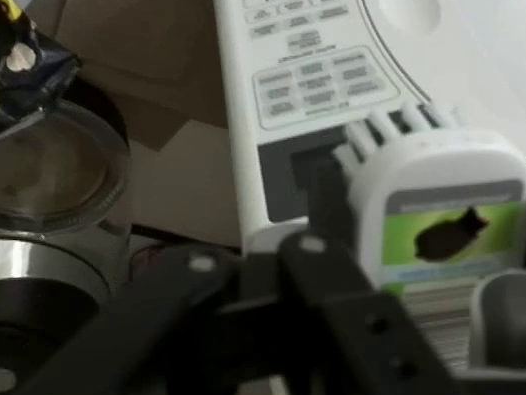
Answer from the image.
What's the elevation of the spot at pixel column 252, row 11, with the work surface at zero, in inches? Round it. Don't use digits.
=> Five inches.
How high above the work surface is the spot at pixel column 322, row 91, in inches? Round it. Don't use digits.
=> Eight inches.
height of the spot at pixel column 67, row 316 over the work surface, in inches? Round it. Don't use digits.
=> Eight inches.
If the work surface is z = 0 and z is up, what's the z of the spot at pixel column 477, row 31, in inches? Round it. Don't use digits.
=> Eight inches.
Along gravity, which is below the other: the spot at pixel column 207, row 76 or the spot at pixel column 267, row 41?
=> The spot at pixel column 207, row 76.
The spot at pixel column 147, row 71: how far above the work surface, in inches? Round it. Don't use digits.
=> Zero inches.
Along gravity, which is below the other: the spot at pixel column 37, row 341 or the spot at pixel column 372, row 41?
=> The spot at pixel column 372, row 41.
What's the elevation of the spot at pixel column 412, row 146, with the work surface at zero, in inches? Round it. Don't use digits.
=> Fifteen inches.
